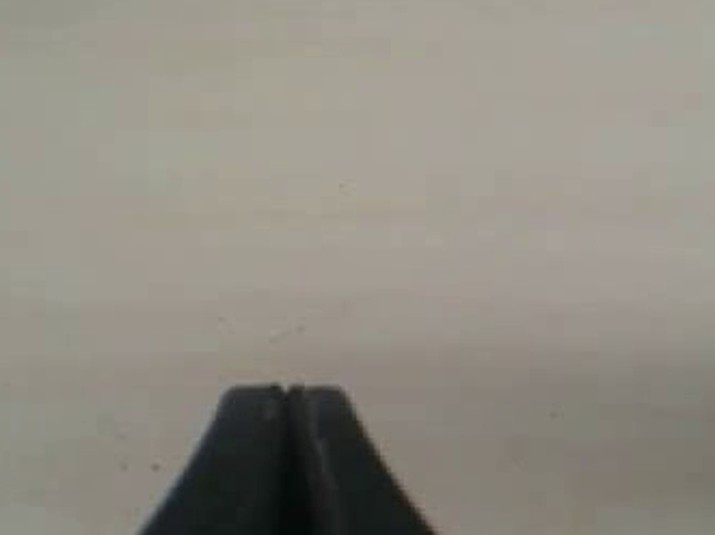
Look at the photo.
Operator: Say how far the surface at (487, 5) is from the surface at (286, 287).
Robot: 25.3 centimetres
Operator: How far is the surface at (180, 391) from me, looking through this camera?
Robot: 35.8 centimetres
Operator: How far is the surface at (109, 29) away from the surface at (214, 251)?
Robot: 19.9 centimetres
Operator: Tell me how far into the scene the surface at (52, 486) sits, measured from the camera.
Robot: 32.7 centimetres
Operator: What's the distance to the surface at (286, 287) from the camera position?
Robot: 39.8 centimetres
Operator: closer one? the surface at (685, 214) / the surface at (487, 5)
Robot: the surface at (685, 214)
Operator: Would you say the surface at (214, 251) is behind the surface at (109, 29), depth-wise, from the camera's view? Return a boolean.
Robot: false
